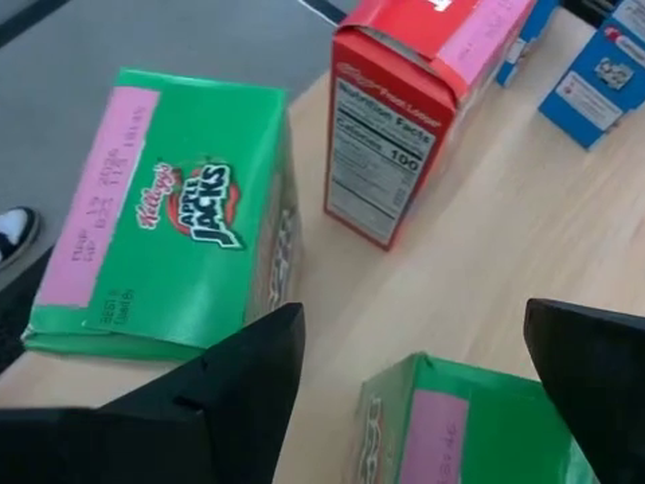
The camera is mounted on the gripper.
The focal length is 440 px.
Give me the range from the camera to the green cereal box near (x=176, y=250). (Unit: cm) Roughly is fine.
Approximately 9 centimetres.
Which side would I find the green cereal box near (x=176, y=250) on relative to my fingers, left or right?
Left, I think.
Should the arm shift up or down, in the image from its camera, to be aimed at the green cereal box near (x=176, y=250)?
Up in the wrist-cam view.
